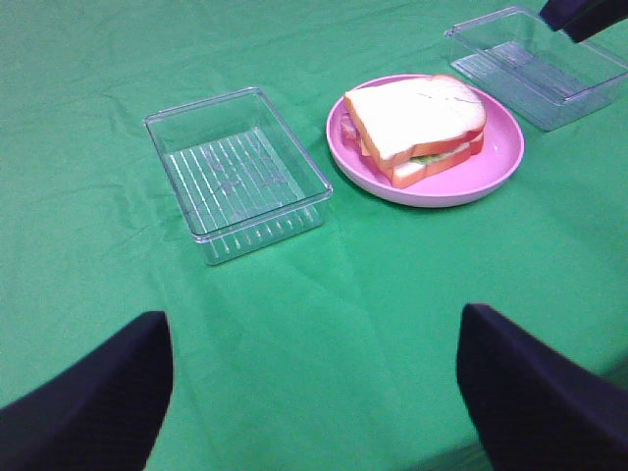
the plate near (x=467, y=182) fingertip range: 42.8 centimeters.
